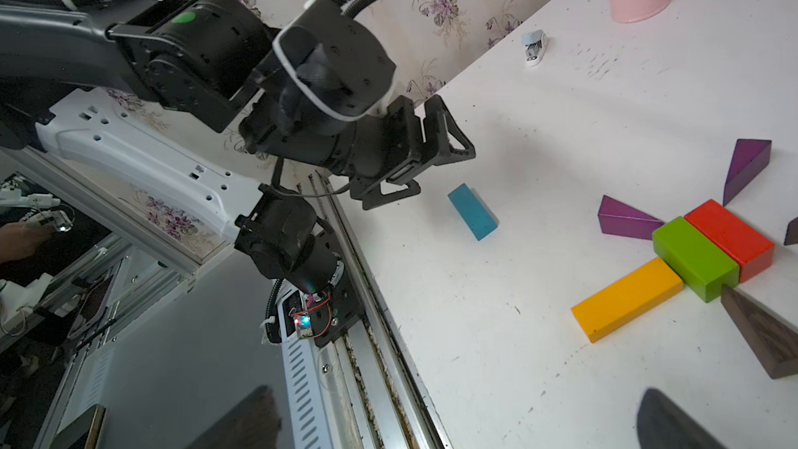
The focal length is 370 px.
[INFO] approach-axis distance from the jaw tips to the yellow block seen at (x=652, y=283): 0.194 meters
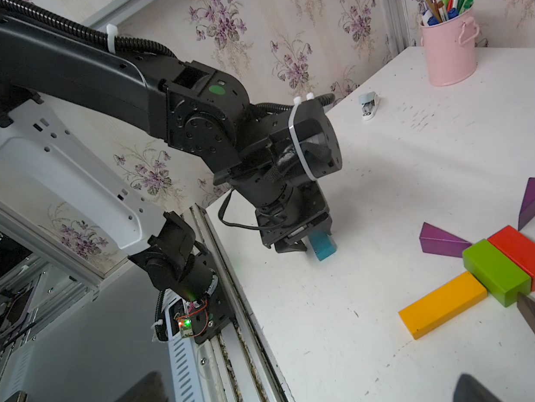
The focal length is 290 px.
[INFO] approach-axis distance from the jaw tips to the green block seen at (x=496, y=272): 0.191 meters
